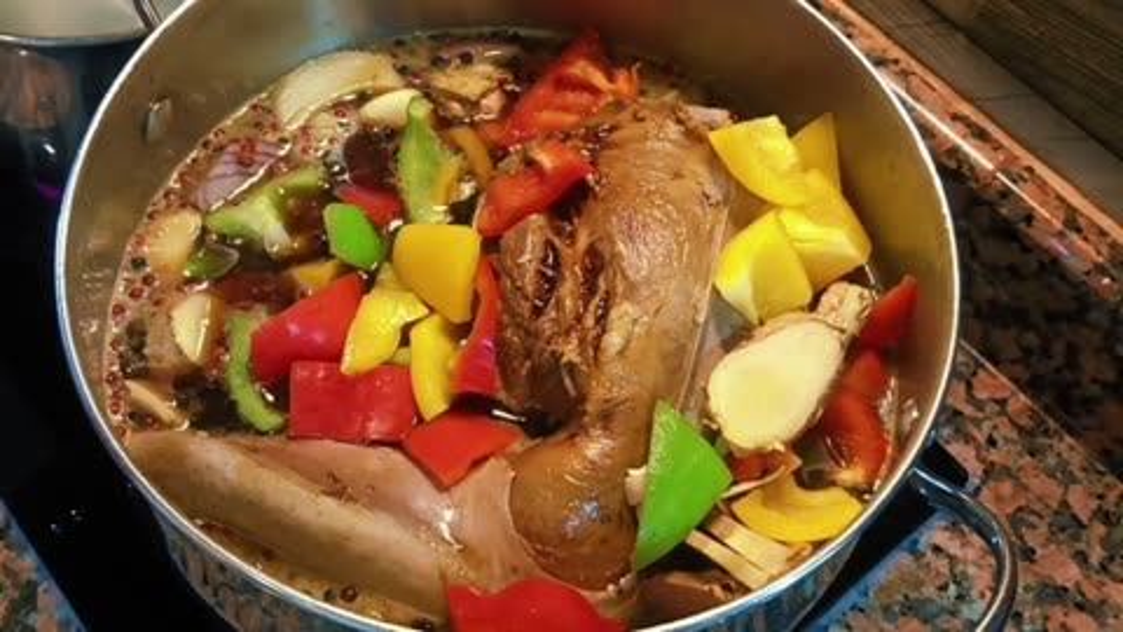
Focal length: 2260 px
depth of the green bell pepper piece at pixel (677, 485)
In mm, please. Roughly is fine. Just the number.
645
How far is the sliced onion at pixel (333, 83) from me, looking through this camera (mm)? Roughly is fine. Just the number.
787
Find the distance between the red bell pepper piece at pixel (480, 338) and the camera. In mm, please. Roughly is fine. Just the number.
685
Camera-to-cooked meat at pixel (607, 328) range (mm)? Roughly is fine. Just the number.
671
